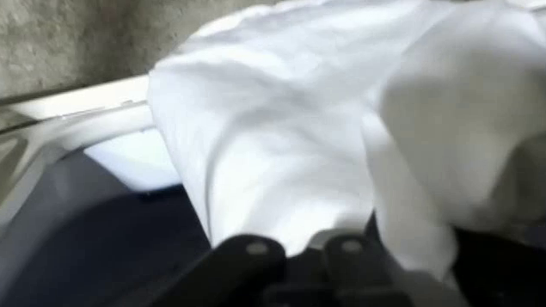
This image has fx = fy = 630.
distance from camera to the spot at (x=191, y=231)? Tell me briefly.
The camera is 600mm from the spot at (x=191, y=231).
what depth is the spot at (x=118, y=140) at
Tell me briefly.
476mm.
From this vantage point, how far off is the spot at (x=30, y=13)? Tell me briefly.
Its depth is about 880mm.
